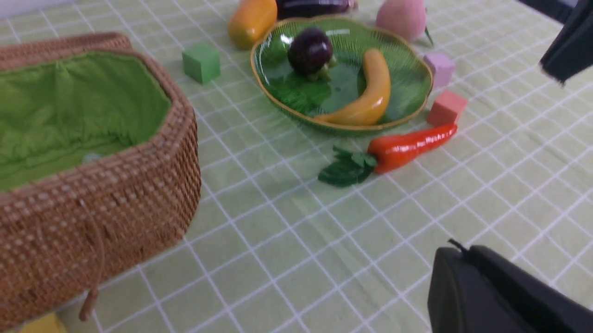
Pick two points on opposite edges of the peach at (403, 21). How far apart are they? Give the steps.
Real span: about 7.9 cm
Edge pixels: (375, 21), (425, 21)
Span in pixels = 425 - 375 = 50 px
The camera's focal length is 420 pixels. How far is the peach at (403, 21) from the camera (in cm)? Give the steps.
Depth = focal length * real span / span in pixels = 420 * 7.9 / 50 = 66.4 cm
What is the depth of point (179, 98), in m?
0.362
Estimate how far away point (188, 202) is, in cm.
38.9
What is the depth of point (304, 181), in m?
0.500
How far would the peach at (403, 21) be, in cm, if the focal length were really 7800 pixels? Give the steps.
Depth = focal length * real span / span in pixels = 7800 * 7.9 / 50 = 1232.4 cm
